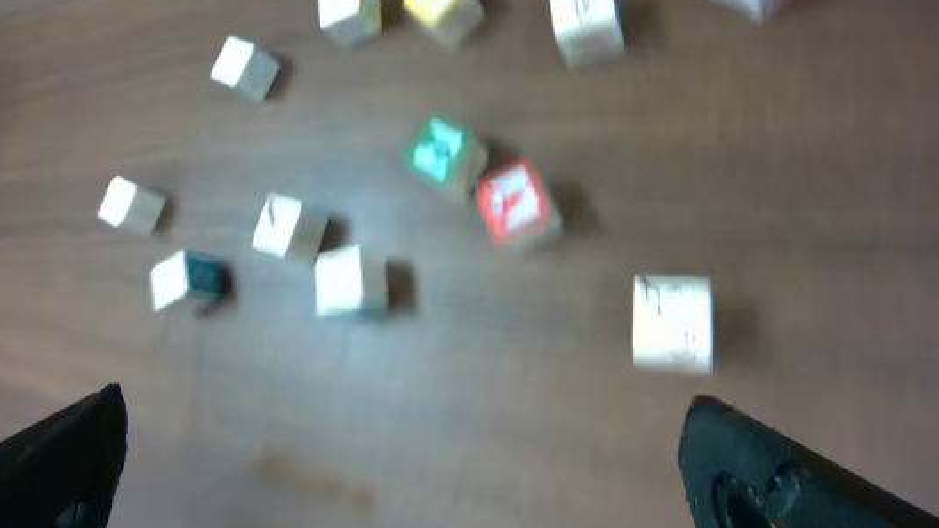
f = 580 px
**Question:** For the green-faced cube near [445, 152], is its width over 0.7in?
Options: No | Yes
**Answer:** Yes

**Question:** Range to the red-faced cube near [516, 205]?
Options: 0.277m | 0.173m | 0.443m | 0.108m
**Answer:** 0.277m

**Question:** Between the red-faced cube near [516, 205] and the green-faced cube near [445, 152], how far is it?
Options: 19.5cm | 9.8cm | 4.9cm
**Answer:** 4.9cm

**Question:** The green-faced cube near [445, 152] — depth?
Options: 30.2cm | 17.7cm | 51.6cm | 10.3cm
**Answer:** 30.2cm

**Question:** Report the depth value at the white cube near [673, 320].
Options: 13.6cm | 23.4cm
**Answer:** 23.4cm

